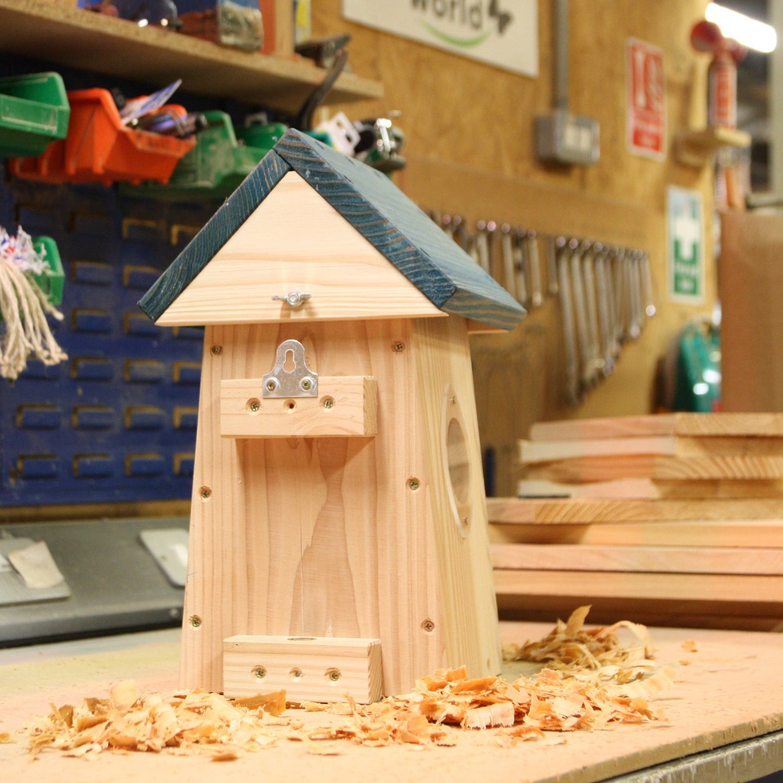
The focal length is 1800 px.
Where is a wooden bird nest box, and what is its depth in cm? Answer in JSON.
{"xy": [331, 436], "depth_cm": 121.5}
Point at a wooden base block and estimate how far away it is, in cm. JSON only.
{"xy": [303, 667], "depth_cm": 120.2}
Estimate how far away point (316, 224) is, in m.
1.222
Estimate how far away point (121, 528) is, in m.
1.673
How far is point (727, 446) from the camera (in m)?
1.696
